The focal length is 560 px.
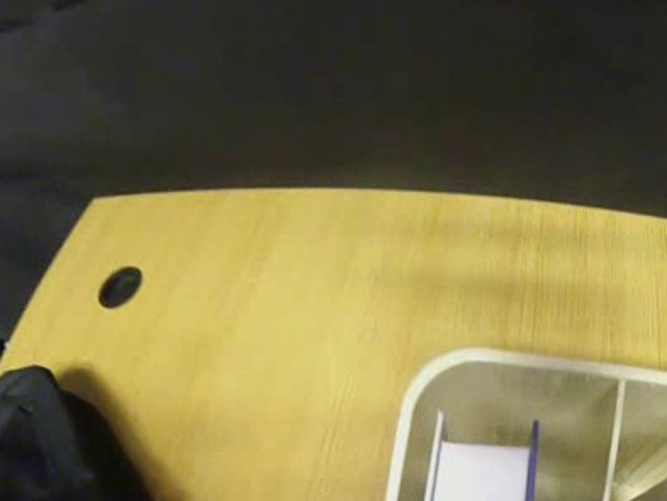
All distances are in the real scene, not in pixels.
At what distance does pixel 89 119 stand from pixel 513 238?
439 mm

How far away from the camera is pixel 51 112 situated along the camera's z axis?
50.9 centimetres

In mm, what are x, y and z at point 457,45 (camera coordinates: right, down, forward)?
(74, -164, 347)

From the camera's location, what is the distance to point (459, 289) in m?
0.452

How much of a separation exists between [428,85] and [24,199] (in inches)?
23.17

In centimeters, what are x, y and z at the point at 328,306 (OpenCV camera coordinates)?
(-0.4, 5.4, 47.3)

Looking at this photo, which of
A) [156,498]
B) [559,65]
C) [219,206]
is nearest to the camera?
[559,65]

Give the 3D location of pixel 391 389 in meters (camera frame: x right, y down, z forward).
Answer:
(0.043, 0.120, 0.405)

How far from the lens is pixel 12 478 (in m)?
0.369

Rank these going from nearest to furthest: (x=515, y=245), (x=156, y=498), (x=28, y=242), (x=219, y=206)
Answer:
(x=156, y=498) → (x=515, y=245) → (x=219, y=206) → (x=28, y=242)

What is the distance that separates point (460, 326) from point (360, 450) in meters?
0.138

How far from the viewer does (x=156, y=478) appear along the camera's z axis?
40.6 centimetres

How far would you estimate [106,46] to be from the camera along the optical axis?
0.410m

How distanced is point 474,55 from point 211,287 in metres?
0.331

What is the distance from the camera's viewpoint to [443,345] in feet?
1.376

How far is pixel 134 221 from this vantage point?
63.1 cm

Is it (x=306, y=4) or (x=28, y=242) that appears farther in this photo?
(x=28, y=242)

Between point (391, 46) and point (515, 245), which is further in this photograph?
point (515, 245)

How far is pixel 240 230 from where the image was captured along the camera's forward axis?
22.23 inches

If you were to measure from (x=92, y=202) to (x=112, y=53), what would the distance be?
0.326 metres

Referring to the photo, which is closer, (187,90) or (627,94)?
(627,94)

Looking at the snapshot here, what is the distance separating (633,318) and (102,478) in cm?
44.5

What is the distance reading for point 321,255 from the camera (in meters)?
0.513
